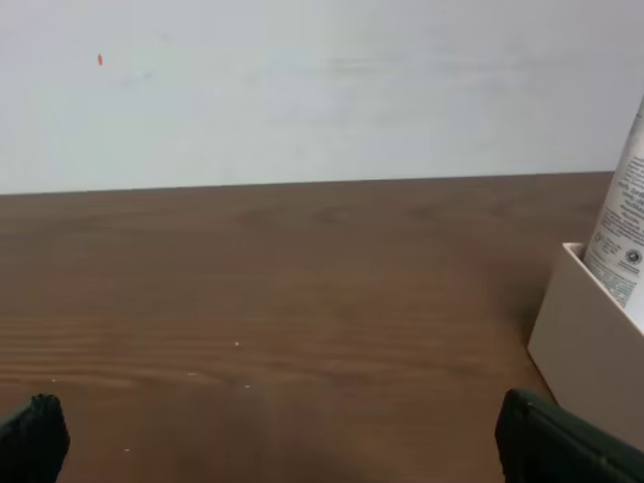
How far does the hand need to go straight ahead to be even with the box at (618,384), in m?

0.107

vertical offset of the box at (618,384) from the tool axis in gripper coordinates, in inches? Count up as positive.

-3.5

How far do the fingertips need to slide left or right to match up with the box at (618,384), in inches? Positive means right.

+7.0

